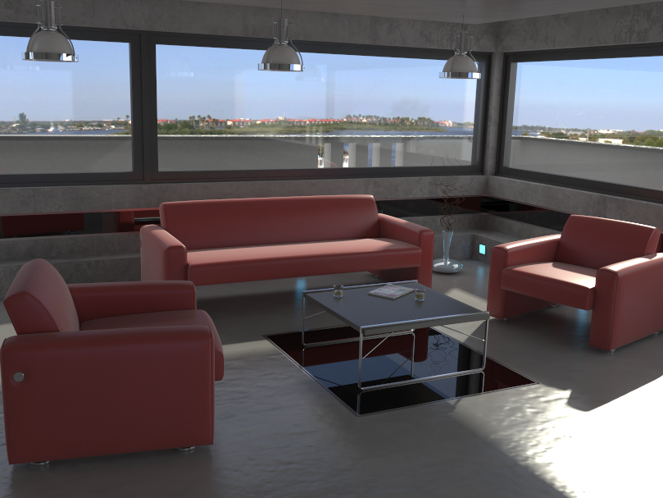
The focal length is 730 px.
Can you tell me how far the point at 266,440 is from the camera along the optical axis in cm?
403

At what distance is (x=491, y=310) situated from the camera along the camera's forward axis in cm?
634

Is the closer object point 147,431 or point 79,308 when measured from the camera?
point 147,431

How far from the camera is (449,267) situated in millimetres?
7956

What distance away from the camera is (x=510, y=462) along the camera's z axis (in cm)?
388

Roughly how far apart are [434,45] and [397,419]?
5340mm

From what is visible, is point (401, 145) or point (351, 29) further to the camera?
point (401, 145)

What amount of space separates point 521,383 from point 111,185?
436 cm

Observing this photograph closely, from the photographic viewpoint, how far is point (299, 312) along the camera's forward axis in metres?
6.43

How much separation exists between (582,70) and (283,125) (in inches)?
129

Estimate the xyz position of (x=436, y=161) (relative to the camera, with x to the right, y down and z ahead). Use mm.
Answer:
(1285, -1075, 8922)

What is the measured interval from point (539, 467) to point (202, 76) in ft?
17.2

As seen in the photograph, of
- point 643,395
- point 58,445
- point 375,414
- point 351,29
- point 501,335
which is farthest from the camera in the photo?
point 351,29

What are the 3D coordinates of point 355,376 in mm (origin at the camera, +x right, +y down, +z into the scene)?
(164, 876, 5015)

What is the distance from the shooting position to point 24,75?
6739 mm

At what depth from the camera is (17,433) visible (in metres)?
3.57

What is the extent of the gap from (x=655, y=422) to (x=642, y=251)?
2.04 metres

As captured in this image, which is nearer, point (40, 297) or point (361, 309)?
point (40, 297)

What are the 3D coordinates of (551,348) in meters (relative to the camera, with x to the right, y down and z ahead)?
(1.72, 0.78, 5.70)

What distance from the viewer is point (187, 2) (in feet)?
23.3

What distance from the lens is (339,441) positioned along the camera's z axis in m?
4.05

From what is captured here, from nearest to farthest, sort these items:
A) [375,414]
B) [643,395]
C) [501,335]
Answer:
[375,414] → [643,395] → [501,335]

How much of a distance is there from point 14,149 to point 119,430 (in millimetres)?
4104
